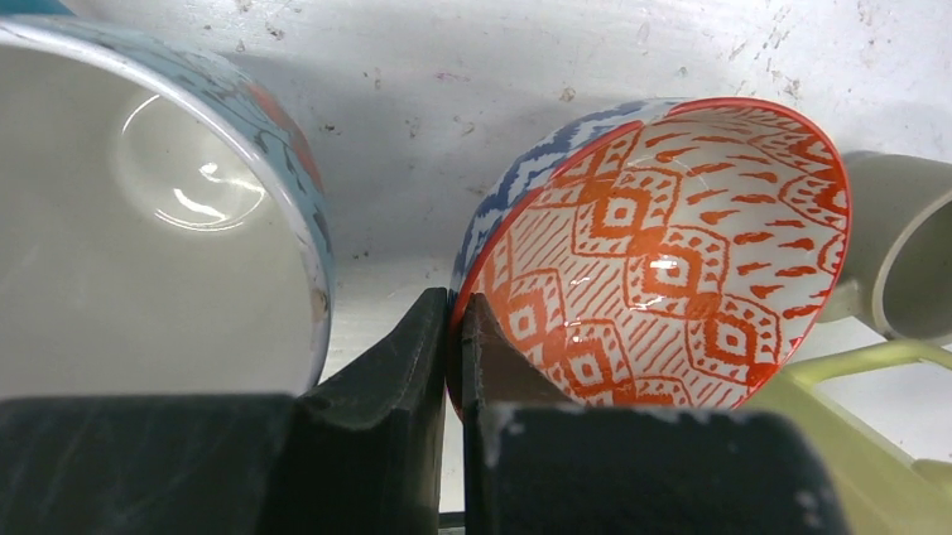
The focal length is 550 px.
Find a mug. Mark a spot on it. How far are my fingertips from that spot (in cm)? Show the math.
Where the fingertips would meet: at (457, 301), depth ≈ 14.9 cm
Mug: at (927, 276), depth ≈ 21.6 cm
Ahead = object depth - fingertip depth = 21.6 - 14.9 = 6.7 cm
Right of the fingertips ≈ 18.5 cm
Down from the fingertips ≈ -0.2 cm
Distance = √(ahead² + right² + down²) = √(6.7² + 18.5² + (-0.2)²) = 19.7 cm
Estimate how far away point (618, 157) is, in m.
0.168
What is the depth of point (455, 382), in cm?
12.2
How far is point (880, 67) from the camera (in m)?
0.210
